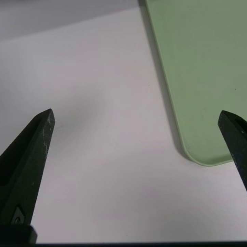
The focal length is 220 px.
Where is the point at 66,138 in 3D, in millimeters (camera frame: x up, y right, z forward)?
(-20, -75, 287)

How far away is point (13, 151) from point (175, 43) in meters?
0.263

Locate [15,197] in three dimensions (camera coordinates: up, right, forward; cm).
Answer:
(-2.5, -3.7, 7.3)

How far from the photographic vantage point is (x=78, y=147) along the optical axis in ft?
0.941

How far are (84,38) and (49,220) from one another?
0.799 feet

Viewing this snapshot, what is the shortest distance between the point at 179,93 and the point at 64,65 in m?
0.156

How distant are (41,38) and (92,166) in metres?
0.184

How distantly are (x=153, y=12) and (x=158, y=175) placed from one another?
0.216 metres

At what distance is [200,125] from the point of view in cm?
28.9

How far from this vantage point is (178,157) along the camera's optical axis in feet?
0.946

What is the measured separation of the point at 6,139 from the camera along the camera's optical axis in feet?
0.938

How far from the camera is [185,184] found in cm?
28.7

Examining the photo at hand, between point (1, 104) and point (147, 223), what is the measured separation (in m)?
0.245

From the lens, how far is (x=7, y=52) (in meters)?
0.292

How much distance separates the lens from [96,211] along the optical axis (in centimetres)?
28.3

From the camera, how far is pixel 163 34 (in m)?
0.294

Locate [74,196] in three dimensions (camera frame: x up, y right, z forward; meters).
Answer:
(-0.095, -0.064, 0.284)

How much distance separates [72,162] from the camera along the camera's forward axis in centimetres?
28.6
